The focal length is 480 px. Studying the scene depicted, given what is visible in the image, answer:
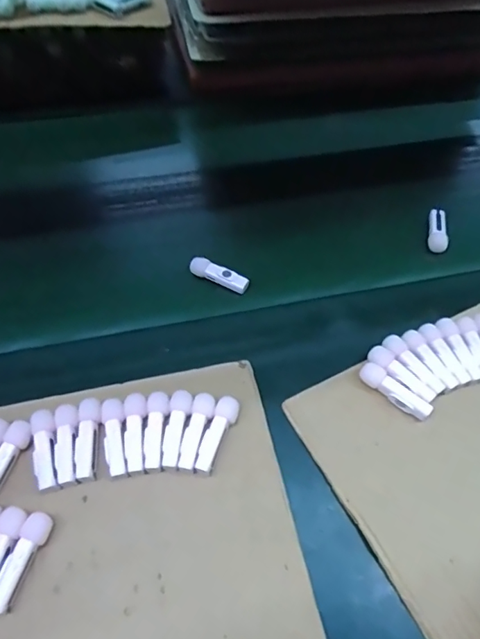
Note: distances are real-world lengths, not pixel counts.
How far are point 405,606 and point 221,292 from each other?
0.309 m

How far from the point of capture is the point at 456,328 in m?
0.446

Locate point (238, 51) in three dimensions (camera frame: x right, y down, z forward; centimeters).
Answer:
(-0.2, -36.9, 66.1)

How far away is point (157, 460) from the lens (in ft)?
1.231

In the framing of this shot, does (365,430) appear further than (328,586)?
Yes

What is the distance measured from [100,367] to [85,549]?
0.512 feet

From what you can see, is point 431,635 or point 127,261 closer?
point 431,635

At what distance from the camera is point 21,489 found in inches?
14.53

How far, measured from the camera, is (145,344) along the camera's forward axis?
0.449 m

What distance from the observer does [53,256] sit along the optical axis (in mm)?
527

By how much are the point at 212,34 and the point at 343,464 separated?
1.867ft

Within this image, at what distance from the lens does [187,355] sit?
44.2 cm

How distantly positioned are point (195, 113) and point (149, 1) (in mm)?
150

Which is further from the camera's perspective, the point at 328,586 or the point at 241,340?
the point at 241,340

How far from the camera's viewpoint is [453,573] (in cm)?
34.7

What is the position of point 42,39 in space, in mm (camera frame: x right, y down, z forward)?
(-253, -360, 615)

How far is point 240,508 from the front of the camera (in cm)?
36.9

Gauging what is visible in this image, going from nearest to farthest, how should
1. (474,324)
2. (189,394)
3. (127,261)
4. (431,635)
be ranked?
(431,635)
(189,394)
(474,324)
(127,261)

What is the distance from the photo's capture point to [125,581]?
13.44 inches

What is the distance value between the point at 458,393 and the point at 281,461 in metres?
0.169

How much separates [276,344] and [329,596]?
20.9cm

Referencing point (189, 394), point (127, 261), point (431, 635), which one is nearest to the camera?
point (431, 635)

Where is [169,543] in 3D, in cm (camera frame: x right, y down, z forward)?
(-5.2, 16.5, 35.4)
